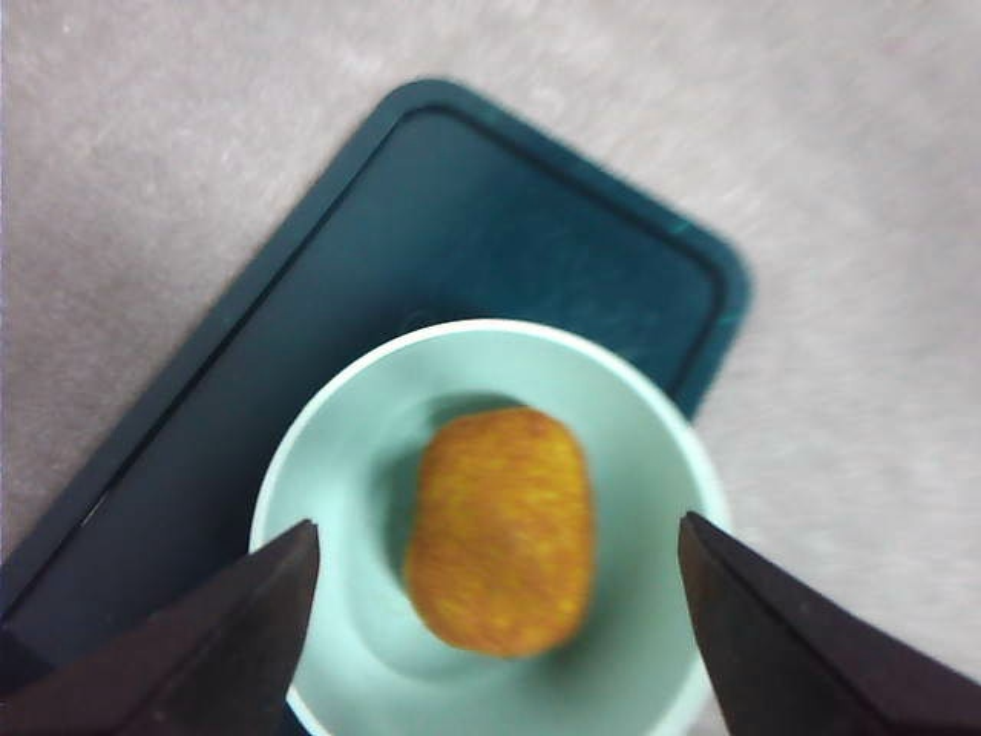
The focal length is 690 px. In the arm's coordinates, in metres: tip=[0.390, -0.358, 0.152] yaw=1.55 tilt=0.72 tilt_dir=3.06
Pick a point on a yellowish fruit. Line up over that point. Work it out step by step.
Yellowish fruit: pixel (500, 529)
Spot straight below the gripper: (493, 569)
Gap right in the image ≈ 0.002 m
Gap up in the image ≈ 0.010 m
Image right, in the arm's axes = (cos(yaw), sin(yaw)) = (cos(1.55), sin(1.55)) = (0.021, 1.000)
Image up, in the arm's axes = (-sin(yaw), cos(yaw)) = (-1.000, 0.021)
Move = gap right × image right + gap up × image up = 0.002 × (0.021, 1.000) + 0.010 × (-1.000, 0.021) = (-0.010, 0.002) m
Target = tip + move = (0.390, -0.358) + (-0.010, 0.002) = (0.380, -0.356) m
Distance to move = √((-0.010)² + 0.002²) = 0.010 m
Lined up before moving (within 0.02 m)? 0.010 < 0.02, so yes
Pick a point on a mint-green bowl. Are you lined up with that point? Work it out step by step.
Mint-green bowl: pixel (331, 506)
Spot straight below the gripper: (493, 569)
Gap right in the image ≈ -0.048 m
Gap up in the image ≈ 0.020 m
Image right, in the arm's axes = (cos(yaw), sin(yaw)) = (cos(1.55), sin(1.55)) = (0.021, 1.000)
Image up, in the arm's axes = (-sin(yaw), cos(yaw)) = (-1.000, 0.021)
Move = gap right × image right + gap up × image up = -0.048 × (0.021, 1.000) + 0.020 × (-1.000, 0.021) = (-0.021, -0.048) m
Target = tip + move = (0.390, -0.358) + (-0.021, -0.048) = (0.369, -0.406) m
Distance to move = √((-0.021)² + (-0.048)²) = 0.052 m
Lined up (within 0.02 m)? 0.052 ≥ 0.02, so no
